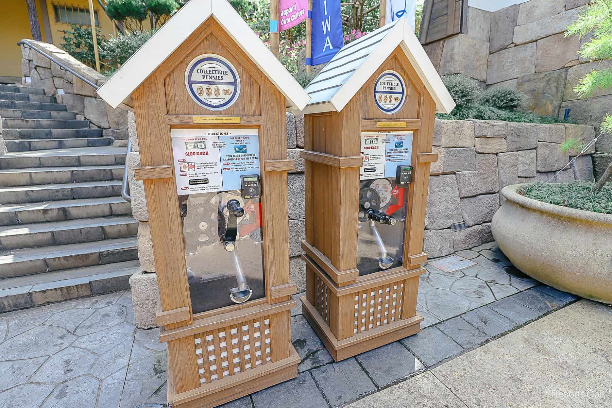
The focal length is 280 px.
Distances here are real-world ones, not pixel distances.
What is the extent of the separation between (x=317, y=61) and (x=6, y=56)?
11697 millimetres

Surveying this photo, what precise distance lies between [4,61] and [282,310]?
1338cm

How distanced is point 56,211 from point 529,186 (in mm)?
5862

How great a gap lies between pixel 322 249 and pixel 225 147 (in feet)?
3.71

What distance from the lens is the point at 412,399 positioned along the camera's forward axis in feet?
5.97

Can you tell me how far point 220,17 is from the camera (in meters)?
1.36

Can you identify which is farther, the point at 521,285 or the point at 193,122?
the point at 521,285

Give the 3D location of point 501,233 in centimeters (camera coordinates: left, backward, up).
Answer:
(-228, -330, -35)

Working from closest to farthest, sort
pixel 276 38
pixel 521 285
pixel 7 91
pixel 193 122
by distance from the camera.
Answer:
pixel 193 122, pixel 521 285, pixel 276 38, pixel 7 91

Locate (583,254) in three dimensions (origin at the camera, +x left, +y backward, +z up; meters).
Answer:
(-2.57, -2.62, -0.46)

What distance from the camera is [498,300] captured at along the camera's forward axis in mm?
2852

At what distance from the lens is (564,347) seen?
2.22 m

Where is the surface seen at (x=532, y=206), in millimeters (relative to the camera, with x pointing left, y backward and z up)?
(-2386, -2986, -27)

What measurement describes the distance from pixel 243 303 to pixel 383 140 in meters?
1.46

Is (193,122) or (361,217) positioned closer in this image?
(193,122)

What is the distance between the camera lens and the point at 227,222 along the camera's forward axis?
1.71m

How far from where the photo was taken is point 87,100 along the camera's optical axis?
19.3ft

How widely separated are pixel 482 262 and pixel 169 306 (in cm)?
368

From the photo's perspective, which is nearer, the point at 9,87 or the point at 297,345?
the point at 297,345

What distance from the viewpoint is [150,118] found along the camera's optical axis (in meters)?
1.36

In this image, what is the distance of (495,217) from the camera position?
3.54 m

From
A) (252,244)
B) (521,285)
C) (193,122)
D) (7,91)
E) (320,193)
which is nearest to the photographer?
(193,122)

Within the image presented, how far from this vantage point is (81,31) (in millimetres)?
8469
